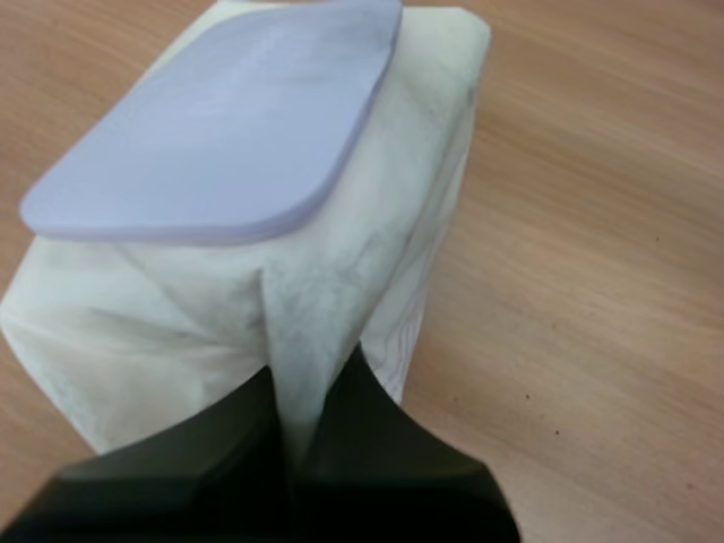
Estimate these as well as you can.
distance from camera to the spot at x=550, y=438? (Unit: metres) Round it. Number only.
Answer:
0.16
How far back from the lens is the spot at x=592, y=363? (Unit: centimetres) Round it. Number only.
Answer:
18
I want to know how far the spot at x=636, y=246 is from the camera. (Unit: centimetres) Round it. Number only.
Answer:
21
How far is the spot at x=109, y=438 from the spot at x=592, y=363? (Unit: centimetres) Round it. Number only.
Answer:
18
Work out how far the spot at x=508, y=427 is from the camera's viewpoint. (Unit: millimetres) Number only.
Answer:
161
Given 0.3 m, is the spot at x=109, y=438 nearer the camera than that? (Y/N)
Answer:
Y
